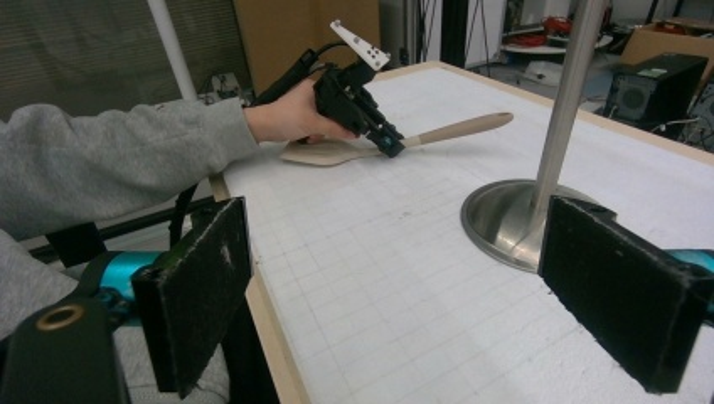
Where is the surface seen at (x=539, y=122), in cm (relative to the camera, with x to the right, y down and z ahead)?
(27.7, -12.0, 55.1)

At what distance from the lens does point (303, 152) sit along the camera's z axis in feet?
1.71

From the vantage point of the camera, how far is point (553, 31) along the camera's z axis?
3073 millimetres

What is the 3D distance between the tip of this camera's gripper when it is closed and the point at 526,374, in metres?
0.20

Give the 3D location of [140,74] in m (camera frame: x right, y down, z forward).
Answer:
(-1.384, -0.811, 2.332)

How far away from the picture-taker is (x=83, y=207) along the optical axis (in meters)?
0.40

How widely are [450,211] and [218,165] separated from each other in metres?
0.28

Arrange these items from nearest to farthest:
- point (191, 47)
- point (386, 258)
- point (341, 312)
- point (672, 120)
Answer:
point (341, 312) < point (386, 258) < point (672, 120) < point (191, 47)

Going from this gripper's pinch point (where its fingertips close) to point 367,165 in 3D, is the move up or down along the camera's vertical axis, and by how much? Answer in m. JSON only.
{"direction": "up", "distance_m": 0.054}

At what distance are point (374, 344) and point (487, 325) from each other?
87 mm

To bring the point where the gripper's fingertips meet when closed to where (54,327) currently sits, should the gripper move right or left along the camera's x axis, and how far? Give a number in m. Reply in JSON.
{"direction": "left", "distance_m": 0.055}

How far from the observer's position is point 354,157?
0.51 m

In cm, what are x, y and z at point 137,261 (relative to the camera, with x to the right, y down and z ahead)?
(-4.5, 1.2, 7.5)

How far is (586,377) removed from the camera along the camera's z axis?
23.8 centimetres

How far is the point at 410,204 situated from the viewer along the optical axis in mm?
411

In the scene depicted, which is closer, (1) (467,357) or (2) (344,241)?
(1) (467,357)

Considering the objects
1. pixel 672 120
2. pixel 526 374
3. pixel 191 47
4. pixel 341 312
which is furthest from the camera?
pixel 191 47

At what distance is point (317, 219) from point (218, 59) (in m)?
2.42

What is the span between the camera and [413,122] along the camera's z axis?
1.938 ft

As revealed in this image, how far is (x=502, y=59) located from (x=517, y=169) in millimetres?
3083

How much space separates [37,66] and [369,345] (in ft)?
9.11

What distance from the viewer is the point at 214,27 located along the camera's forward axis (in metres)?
2.34

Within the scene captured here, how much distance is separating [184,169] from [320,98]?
185mm

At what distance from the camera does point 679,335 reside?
0.06 metres

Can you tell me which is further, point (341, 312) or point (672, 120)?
point (672, 120)

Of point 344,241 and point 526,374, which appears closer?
point 526,374

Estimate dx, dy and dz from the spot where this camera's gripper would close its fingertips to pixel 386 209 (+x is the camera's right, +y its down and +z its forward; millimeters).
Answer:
(24, 3, 295)
